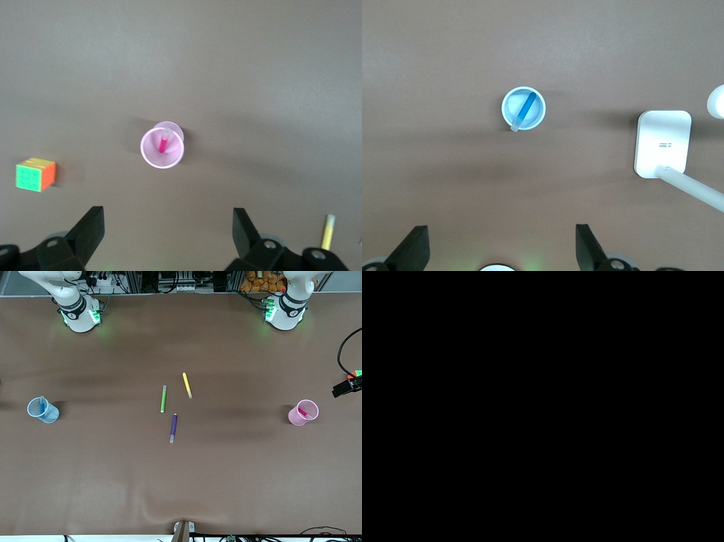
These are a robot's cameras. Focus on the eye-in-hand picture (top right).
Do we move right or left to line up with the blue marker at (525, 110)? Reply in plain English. Horizontally, the blue marker at (525, 110) is offset from the gripper to the right.
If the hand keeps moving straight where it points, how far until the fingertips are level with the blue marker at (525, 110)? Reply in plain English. The along-axis distance from the fingertips to the blue marker at (525, 110) works out to 39.3 centimeters.
